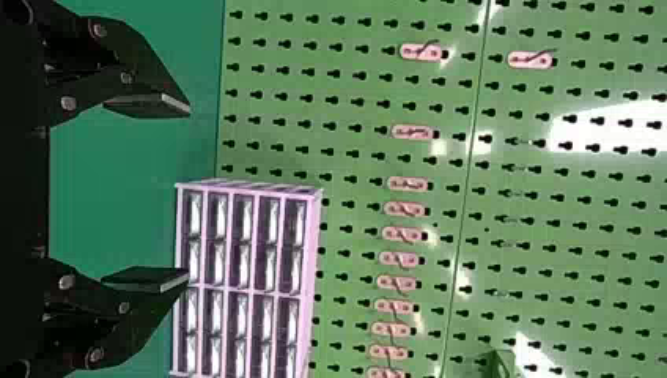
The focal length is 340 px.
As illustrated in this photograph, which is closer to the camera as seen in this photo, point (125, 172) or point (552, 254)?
point (125, 172)

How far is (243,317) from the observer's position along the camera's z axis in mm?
547

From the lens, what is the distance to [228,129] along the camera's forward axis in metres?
0.67

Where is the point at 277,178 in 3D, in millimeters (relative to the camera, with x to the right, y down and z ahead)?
(-109, -25, 675)

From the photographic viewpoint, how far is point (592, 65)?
61.4 centimetres

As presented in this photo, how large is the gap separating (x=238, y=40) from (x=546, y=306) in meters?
0.81

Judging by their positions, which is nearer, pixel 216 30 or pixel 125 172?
pixel 125 172

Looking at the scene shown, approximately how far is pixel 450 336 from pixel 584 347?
0.26 metres

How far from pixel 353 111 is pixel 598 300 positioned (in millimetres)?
620

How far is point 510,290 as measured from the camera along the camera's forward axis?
66.5cm

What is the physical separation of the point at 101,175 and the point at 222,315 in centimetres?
28.6

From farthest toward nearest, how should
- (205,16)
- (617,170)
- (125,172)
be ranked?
1. (617,170)
2. (205,16)
3. (125,172)

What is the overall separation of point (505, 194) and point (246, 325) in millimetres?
543

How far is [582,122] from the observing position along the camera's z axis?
625mm

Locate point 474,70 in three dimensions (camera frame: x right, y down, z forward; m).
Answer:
(0.264, -0.226, 0.630)

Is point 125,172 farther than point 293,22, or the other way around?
point 293,22

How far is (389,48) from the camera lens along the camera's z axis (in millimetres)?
641

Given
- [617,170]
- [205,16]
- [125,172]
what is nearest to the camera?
[125,172]

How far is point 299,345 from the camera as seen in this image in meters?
0.55

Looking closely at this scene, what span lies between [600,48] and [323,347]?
77.9 centimetres

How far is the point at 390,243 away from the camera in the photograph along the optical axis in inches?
26.53

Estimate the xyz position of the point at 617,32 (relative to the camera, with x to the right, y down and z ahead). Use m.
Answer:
(0.511, -0.285, 0.604)

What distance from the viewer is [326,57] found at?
647 millimetres
